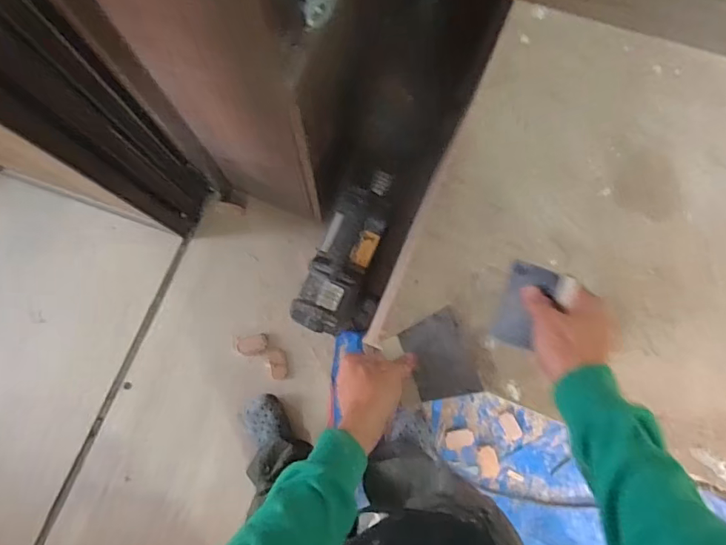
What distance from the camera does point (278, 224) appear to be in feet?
4.316

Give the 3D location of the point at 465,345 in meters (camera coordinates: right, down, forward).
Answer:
(0.126, 0.090, 0.600)

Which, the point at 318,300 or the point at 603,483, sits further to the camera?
the point at 318,300

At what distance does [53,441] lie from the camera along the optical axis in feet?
4.725

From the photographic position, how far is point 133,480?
128.1cm

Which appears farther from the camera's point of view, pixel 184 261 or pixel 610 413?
pixel 184 261

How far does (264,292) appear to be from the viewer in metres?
1.339

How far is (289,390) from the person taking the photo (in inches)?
52.70

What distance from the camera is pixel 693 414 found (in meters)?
0.601

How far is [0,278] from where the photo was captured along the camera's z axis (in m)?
1.351

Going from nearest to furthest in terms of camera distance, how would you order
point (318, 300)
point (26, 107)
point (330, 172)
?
point (26, 107), point (318, 300), point (330, 172)

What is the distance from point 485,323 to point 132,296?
3.982ft

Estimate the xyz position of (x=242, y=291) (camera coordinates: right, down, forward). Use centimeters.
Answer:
(-32.9, 5.2, 133.3)

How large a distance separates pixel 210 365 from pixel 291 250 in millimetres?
384

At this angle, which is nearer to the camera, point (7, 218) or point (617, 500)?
point (617, 500)

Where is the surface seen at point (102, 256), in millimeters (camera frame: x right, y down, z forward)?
(-762, -47, 1426)

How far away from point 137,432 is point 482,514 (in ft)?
3.293

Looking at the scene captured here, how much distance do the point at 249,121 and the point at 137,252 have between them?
2.653ft

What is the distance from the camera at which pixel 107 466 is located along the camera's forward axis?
1.276 meters

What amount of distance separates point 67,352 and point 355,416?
1.268m

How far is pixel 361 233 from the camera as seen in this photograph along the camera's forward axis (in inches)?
42.89

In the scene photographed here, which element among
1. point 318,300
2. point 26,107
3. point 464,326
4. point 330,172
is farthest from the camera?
point 330,172

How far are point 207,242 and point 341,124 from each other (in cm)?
48.5
